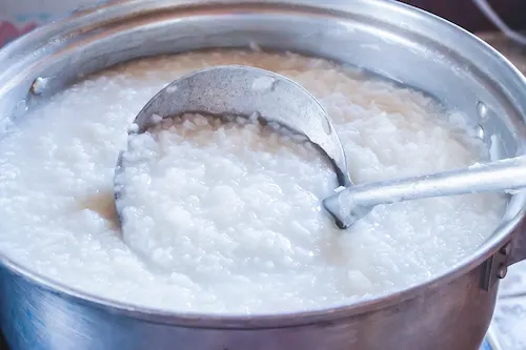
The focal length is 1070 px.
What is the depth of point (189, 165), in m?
0.500
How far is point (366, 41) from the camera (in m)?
0.570
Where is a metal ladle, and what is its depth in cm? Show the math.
Location: (244, 103)
Opposite edges: (152, 99), (330, 120)
Size in the image = sqrt((330 - 152)**2 + (120 - 99)**2) = 179 px
Physical size ~ 8.8 cm
Distance from the camera = focal length * physical size / size in the image = 1070 * 8.8 / 179 = 52.6 cm
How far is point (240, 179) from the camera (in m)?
0.493
